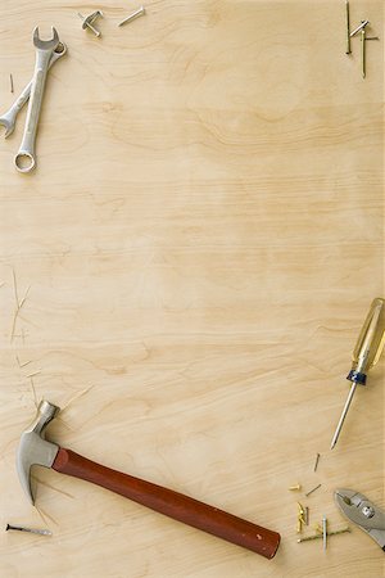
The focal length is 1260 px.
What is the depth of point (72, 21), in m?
1.520
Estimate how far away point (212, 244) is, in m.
1.518
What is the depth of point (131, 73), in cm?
152.2
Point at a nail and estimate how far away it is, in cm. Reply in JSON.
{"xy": [28, 529], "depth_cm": 147.7}
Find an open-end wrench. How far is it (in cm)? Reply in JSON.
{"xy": [35, 100], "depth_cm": 149.8}
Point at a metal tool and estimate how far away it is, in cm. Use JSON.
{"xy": [135, 488], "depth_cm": 145.5}
